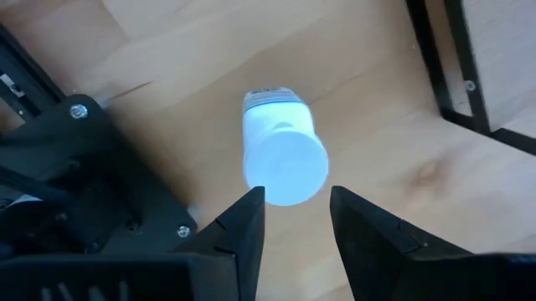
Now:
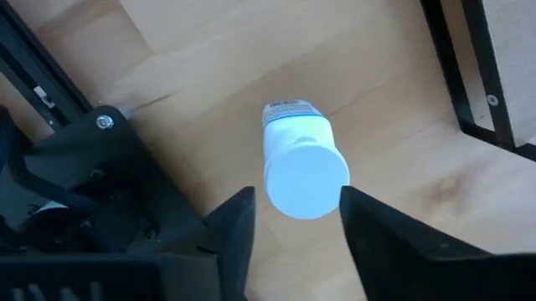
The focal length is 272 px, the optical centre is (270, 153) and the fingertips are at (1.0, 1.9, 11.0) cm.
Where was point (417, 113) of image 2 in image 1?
[398, 101]
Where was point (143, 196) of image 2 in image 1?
[123, 187]
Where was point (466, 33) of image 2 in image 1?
[445, 20]
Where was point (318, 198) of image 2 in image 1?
[299, 184]
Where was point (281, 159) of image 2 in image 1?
[260, 145]
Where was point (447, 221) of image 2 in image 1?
[426, 207]
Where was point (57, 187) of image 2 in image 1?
[31, 180]
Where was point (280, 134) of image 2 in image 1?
[259, 120]
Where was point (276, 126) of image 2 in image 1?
[255, 113]
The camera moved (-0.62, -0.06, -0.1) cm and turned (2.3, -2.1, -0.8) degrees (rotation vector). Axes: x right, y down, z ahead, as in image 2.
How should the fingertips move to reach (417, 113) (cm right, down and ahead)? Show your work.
In image 1: (398, 101)
Lens distortion: small
With the camera's turn undone = (398, 101) rotated by (-2.3, 2.1, 0.8) degrees = (410, 113)
Disparity in x = 410 - 417 = -7 px, too small to triangulate
Estimated depth ≈ 20.7 cm
Right of the camera = (x - centre x) * depth / focal length = (417 - 270) * 20.7 / 272 = 11.2 cm
Down from the camera = (y - centre y) * depth / focal length = (113 - 153) * 20.7 / 272 = -3.0 cm
From the fingertips = (right, down, depth) - fingertips = (11.2, -3.0, 20.7) - (1.0, 1.9, 11.0) = (10.2, -4.9, 9.7) cm
Would the fingertips close on that exact spot? no
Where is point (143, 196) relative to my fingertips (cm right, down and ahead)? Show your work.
In image 1: (123, 187)
Lens distortion: small
With the camera's turn undone = (123, 187) rotated by (-2.3, 2.1, 0.8) degrees = (134, 195)
Disparity in x = 134 - 143 = -9 px, too small to triangulate
Estimated depth ≈ 19.2 cm
Right of the camera = (x - centre x) * depth / focal length = (143 - 270) * 19.2 / 272 = -9.0 cm
Down from the camera = (y - centre y) * depth / focal length = (196 - 153) * 19.2 / 272 = 3.0 cm
From the fingertips = (right, down, depth) - fingertips = (-9.0, 3.0, 19.2) - (1.0, 1.9, 11.0) = (-10.0, 1.1, 8.2) cm
Would the fingertips close on that exact spot? no
